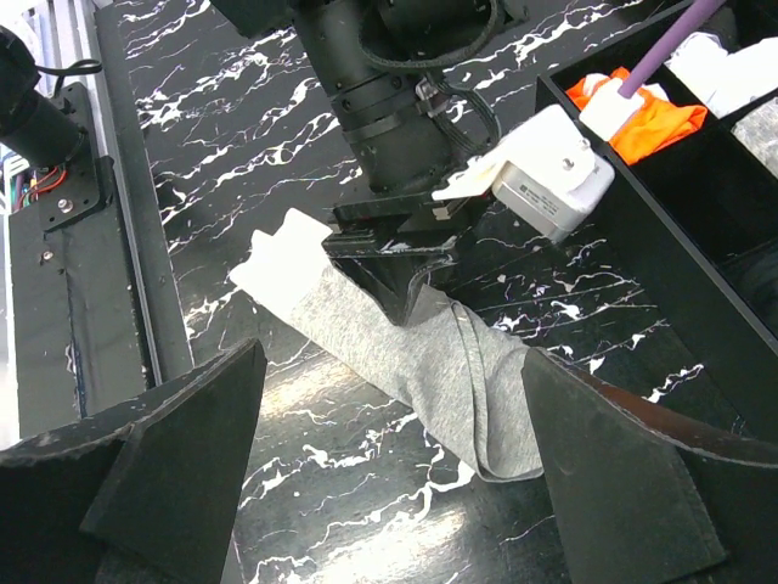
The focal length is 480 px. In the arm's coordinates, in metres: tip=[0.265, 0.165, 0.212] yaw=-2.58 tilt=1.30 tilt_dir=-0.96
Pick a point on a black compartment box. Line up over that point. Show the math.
Black compartment box: at (693, 250)
Going straight down, the gripper lands at: (443, 438)
Gap right in the image ≈ 0.152 m
Gap up in the image ≈ 0.088 m
Image right, in the arm's axes = (cos(yaw), sin(yaw)) = (cos(-2.58), sin(-2.58)) = (-0.846, -0.533)
Image up, in the arm's axes = (-sin(yaw), cos(yaw)) = (0.533, -0.846)
Move = gap right × image right + gap up × image up = 0.152 × (-0.846, -0.533) + 0.088 × (0.533, -0.846) = (-0.082, -0.155) m
Goal = tip + move = (0.265, 0.165) + (-0.082, -0.155) = (0.183, 0.010) m
Distance to move = √((-0.082)² + (-0.155)²) = 0.175 m
Already lined up (within 0.02 m)? 0.175 ≥ 0.02, so no
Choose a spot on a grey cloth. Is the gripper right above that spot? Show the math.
Grey cloth: at (755, 130)
Going straight down, the gripper lands at: (443, 438)
Gap right in the image ≈ 0.218 m
Gap up in the image ≈ 0.179 m
Image right, in the arm's axes = (cos(yaw), sin(yaw)) = (cos(-2.58), sin(-2.58)) = (-0.846, -0.533)
Image up, in the arm's axes = (-sin(yaw), cos(yaw)) = (0.533, -0.846)
Move = gap right × image right + gap up × image up = 0.218 × (-0.846, -0.533) + 0.179 × (0.533, -0.846) = (-0.089, -0.268) m
Goal = tip + move = (0.265, 0.165) + (-0.089, -0.268) = (0.176, -0.103) m
Distance to move = √((-0.089)² + (-0.268)²) = 0.282 m
Lined up (within 0.02 m)? 0.282 ≥ 0.02, so no
